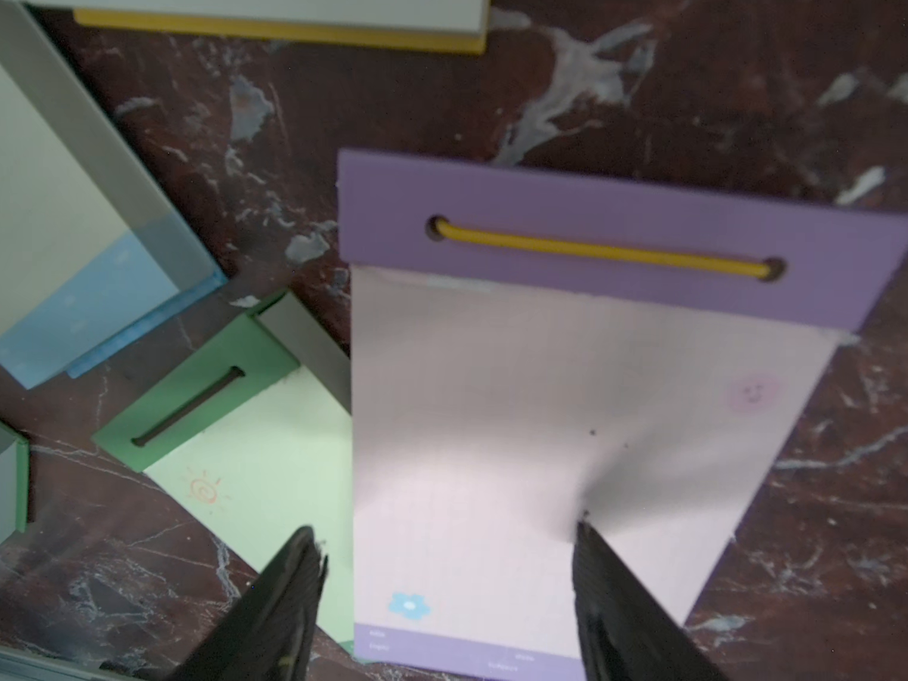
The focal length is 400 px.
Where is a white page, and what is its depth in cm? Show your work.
Position in the image: (521, 393)
Endpoints: (354, 463), (744, 510)
Span in pixels = sqrt((744 - 354)^2 + (510 - 463)^2) = 393 px
Actual span: about 9.3 cm
Distance = focal length * actual span / span in pixels = 400 * 9.3 / 393 = 9.5 cm
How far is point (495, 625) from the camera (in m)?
0.120
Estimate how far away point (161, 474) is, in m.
0.140
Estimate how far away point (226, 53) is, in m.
0.088
